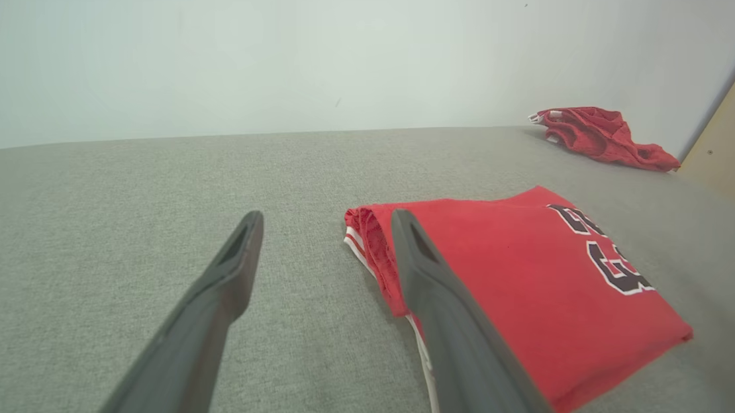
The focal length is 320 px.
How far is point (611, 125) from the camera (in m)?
0.44
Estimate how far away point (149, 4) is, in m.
0.49
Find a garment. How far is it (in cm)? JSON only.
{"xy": [586, 321], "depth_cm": 18.5}
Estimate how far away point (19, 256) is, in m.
0.23
